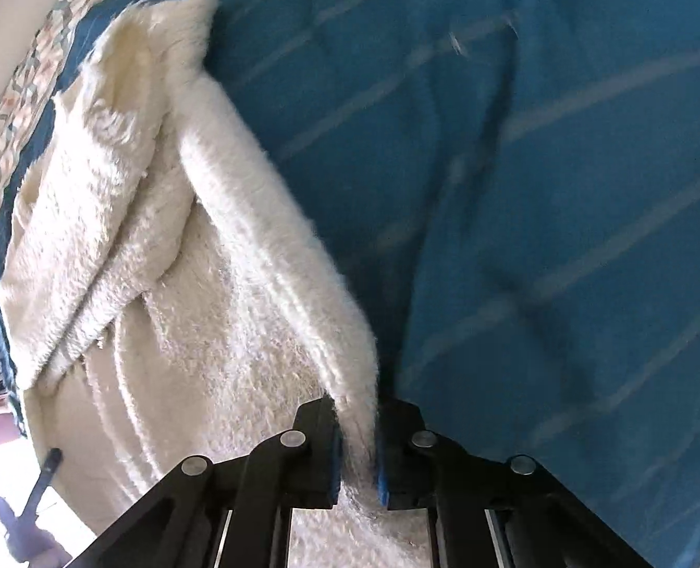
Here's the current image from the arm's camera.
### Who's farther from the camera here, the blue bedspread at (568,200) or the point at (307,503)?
The blue bedspread at (568,200) is the more distant one.

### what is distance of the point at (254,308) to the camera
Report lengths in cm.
Depth: 11.4 cm.

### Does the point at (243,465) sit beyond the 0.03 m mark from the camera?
yes

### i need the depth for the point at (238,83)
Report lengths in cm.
Somewhere near 12.9 cm.

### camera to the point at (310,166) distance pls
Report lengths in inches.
4.8 in or so.

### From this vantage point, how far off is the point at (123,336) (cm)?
Around 13.8 cm.

